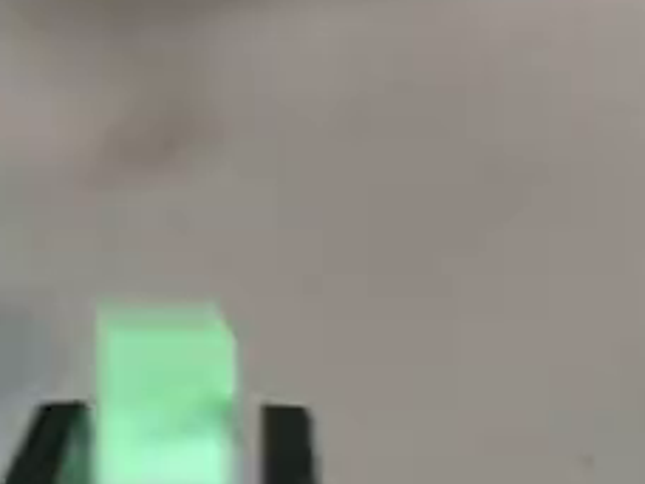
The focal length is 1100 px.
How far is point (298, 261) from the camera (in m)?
0.209
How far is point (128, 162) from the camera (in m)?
0.190
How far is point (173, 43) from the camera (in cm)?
18.4
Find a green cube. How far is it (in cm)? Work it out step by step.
Position in the image: (165, 392)
Opposite edges: (94, 414), (239, 414)
Size in pixels = 239 - 94 = 145 px
True size: about 2.0 cm
Depth = focal length * true size / size in pixels = 1100 * 2.0 / 145 = 15.2 cm
